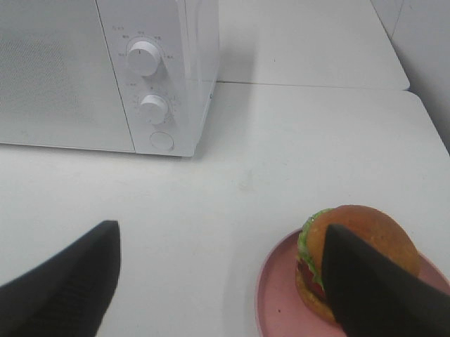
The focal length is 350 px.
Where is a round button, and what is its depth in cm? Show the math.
Pixel: (143, 55)
Edge pixels: (135, 73), (151, 43)
Apparent span = sqrt((151 - 135)^2 + (73 - 43)^2) = 34 px
True span: about 4.0 cm
Depth = focal length * true span / apparent span = 350 * 4.0 / 34 = 41.2 cm
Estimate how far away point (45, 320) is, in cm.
7.6
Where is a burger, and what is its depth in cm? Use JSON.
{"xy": [308, 275], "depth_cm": 34.7}
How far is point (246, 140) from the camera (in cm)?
58.0
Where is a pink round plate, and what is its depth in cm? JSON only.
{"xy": [283, 316], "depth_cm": 36.5}
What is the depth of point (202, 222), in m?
0.462
